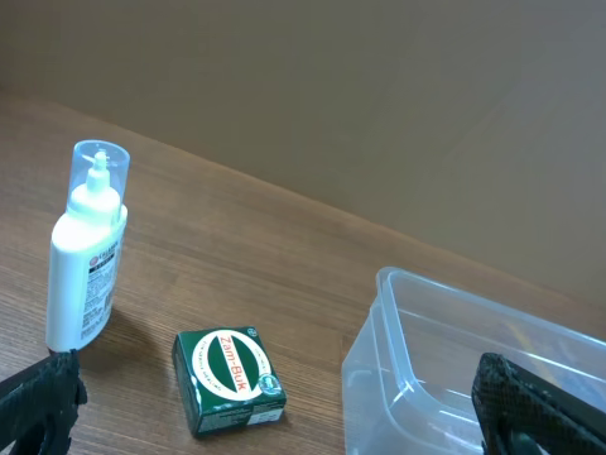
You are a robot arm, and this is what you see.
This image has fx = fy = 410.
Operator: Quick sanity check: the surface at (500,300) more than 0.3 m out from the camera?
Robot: Yes
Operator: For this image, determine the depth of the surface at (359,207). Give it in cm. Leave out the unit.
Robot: 64
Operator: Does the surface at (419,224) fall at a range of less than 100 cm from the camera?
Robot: Yes
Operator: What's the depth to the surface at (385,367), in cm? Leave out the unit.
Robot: 24
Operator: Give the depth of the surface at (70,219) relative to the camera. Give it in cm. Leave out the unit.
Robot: 22
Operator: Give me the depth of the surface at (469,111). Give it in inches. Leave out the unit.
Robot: 22
